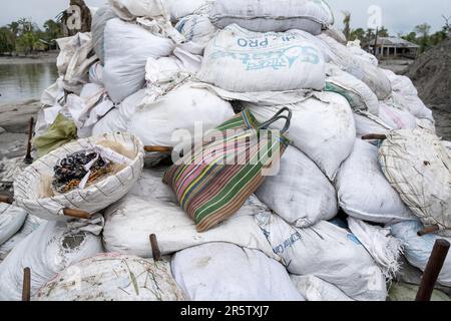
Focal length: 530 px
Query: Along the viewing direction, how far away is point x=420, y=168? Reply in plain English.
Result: Point x=420, y=168 is at a depth of 215.4 cm.
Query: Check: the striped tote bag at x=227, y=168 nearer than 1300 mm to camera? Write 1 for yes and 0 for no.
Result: 0
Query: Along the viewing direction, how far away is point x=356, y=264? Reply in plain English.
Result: In camera coordinates, point x=356, y=264 has a depth of 210.6 cm.
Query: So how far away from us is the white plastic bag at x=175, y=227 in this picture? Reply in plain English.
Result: Along the camera's viewing axis, the white plastic bag at x=175, y=227 is 209.8 cm out.
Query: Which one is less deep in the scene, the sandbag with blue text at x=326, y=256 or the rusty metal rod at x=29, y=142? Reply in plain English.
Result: From the camera's viewpoint, the closer of the sandbag with blue text at x=326, y=256 and the rusty metal rod at x=29, y=142 is the sandbag with blue text.
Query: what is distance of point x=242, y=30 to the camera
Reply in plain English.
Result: Along the camera's viewing axis, point x=242, y=30 is 253.5 cm out.
